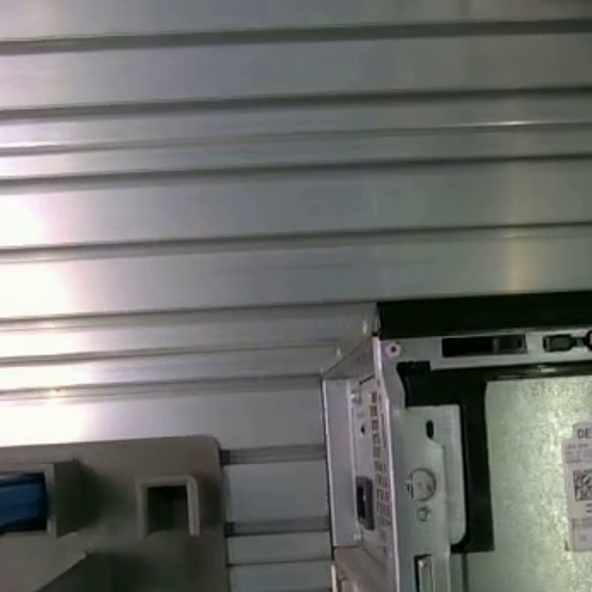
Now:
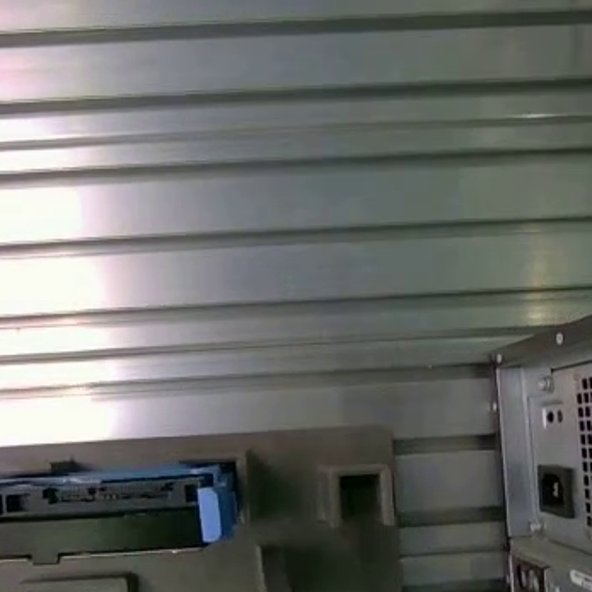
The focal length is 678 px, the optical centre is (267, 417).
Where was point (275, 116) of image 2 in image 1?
[110, 131]
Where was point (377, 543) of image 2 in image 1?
[202, 552]
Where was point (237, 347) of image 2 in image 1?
[70, 358]
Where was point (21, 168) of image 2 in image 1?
out of view
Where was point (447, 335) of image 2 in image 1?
[278, 346]
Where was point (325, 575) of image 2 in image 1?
[151, 584]
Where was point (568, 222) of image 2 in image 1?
[402, 234]
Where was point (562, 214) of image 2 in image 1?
[395, 226]
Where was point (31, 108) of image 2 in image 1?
out of view
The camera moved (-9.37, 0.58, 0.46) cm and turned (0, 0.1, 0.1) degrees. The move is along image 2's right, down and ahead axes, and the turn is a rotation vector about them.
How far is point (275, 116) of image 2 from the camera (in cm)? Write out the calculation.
Same point in image 1: (110, 131)
Lens distortion: small
Without the rotation = (110, 131) rotated by (0, -0.1, -0.1) degrees = (108, 131)
Parallax in x = 108 − 275 = -167 px
Pixels from centre = 108 − 267 = -159 px
Depth = (focal length × move right − pixels from centre × move ahead) / parallax = (678 × (-9.37) − (-159) × 0.46) / (-167) = (-6352.86 − (-73.14)) / (-167) = -6279.72 / (-167) = 37.6 cm
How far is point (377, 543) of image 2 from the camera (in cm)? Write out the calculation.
Same point in image 1: (202, 552)
Lens distortion: small
Without the rotation = (202, 552) rotated by (0, -0.1, -0.1) degrees = (201, 552)
Parallax in x = 201 − 377 = -176 px
Pixels from centre = 201 − 267 = -66 px
Depth = (focal length × move right − pixels from centre × move ahead) / parallax = (678 × (-9.37) − (-66) × 0.46) / (-176) = (-6352.86 − (-30.36)) / (-176) = -6322.5 / (-176) = 35.9 cm
